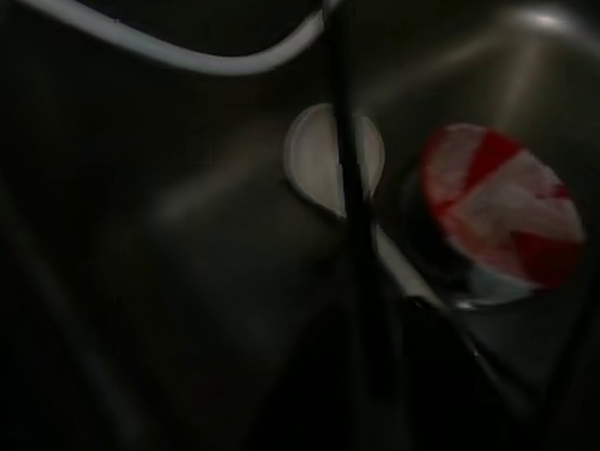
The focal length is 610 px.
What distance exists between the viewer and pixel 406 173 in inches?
16.78

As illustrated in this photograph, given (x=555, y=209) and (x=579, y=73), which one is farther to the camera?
(x=579, y=73)

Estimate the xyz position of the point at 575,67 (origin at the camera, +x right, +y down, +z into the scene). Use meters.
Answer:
(0.229, -0.131, 0.499)

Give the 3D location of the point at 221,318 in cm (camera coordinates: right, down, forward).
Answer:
(-4.8, 5.8, 37.6)

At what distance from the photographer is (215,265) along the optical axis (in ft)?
1.30

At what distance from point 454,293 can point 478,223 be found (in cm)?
5.8

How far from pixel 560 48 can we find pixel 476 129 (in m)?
0.17

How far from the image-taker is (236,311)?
380 millimetres

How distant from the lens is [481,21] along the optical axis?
19.82 inches

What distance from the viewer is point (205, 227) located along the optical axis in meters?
0.41

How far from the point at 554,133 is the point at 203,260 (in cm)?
28.7

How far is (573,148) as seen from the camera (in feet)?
1.52

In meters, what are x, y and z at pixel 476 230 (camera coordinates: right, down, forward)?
(0.120, 0.004, 0.409)

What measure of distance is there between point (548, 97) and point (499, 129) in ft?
0.19

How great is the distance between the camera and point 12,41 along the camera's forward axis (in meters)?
0.27

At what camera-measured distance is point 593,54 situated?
1.622ft

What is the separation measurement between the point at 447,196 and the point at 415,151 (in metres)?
0.05

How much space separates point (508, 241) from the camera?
1.322ft

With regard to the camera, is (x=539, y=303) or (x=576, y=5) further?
(x=576, y=5)

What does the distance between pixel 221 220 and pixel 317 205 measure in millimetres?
66

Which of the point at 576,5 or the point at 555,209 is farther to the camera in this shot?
the point at 576,5
